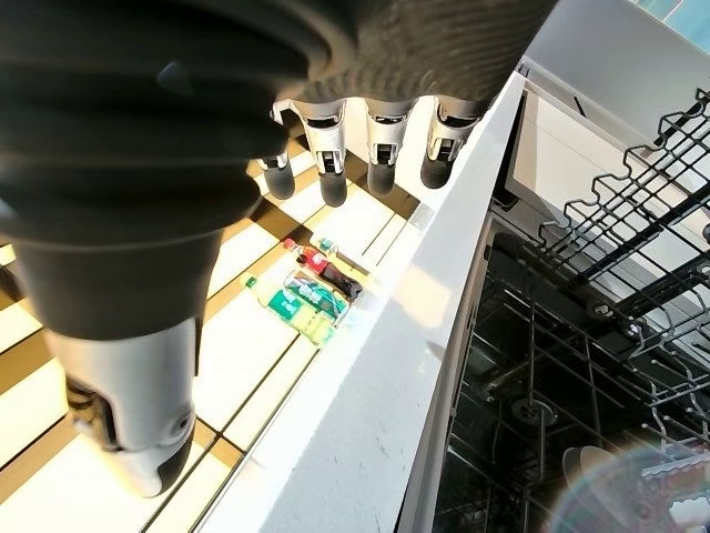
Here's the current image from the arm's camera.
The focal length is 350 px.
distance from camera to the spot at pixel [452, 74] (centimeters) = 9.3
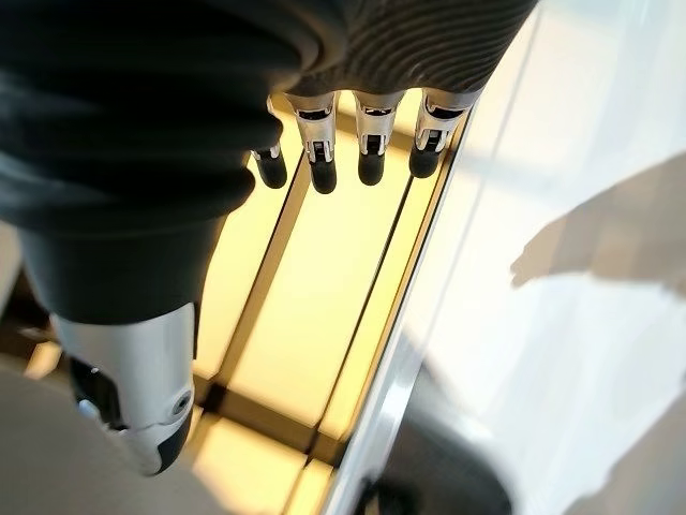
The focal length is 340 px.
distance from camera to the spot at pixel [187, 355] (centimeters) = 8.1
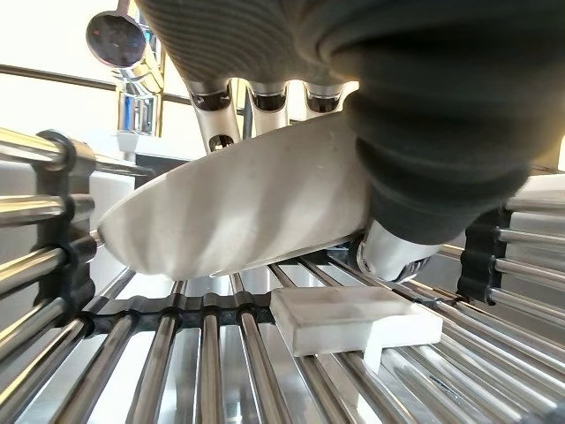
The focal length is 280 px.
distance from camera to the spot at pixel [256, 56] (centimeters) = 7.6
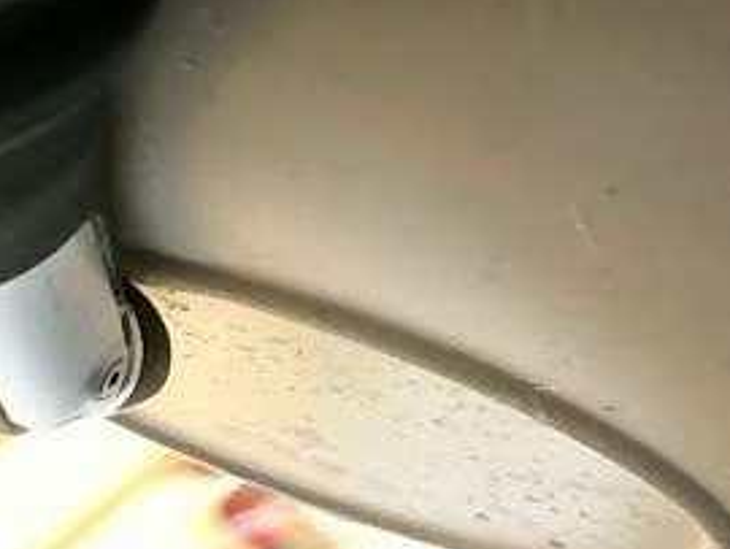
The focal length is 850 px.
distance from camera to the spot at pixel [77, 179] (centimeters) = 9.5
